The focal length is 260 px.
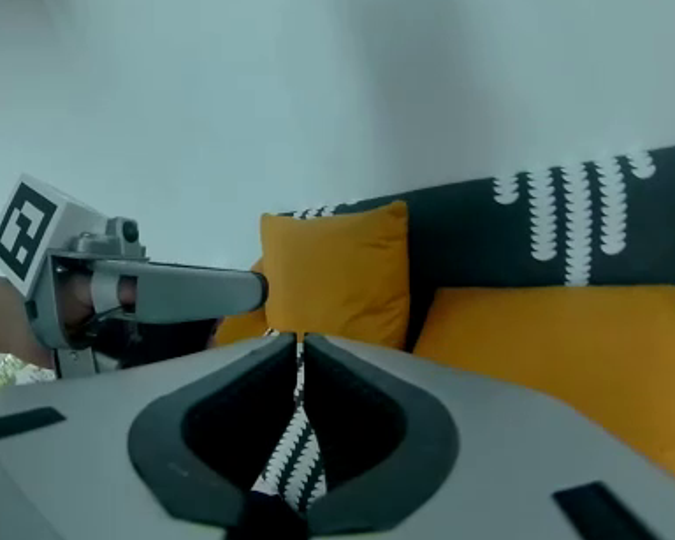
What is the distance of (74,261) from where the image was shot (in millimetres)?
110

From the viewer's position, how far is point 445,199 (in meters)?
0.550

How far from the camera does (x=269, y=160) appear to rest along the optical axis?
0.750 m

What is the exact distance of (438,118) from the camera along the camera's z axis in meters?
0.465

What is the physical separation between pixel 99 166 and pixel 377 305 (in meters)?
1.493

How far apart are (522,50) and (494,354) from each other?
52.5 cm

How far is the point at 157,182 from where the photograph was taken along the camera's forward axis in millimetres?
1143

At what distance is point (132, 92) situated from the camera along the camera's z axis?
83.7 centimetres

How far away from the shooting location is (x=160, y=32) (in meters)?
0.554

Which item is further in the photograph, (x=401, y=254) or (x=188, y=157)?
(x=188, y=157)

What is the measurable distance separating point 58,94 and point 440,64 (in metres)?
1.756

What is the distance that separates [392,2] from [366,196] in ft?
1.485

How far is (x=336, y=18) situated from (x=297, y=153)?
1.212 ft

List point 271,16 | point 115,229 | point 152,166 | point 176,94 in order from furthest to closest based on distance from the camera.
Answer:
point 152,166
point 176,94
point 271,16
point 115,229

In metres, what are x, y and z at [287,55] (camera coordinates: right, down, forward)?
(-0.107, -0.503, 0.488)

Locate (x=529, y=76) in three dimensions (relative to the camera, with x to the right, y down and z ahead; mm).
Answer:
(346, -302, 332)

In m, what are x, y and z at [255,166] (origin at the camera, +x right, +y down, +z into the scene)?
(-0.267, -0.336, 0.794)

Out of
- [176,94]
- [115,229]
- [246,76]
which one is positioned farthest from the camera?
[176,94]

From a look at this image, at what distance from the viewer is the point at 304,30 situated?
0.428 m

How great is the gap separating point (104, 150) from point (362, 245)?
4.750 ft

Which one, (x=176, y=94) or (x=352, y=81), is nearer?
(x=352, y=81)

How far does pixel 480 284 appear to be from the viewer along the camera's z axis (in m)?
0.578

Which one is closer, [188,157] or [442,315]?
[442,315]
